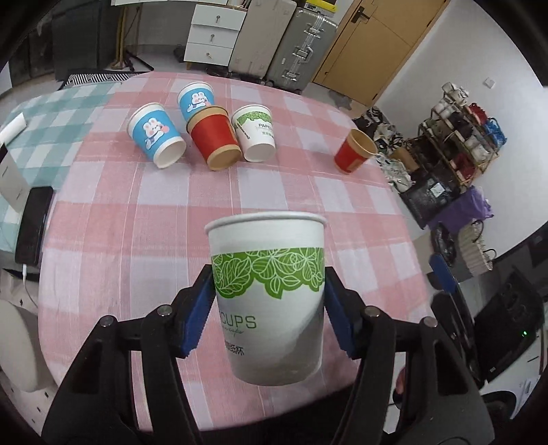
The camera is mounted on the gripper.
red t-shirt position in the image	Red t-shirt not visible.
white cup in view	Yes.
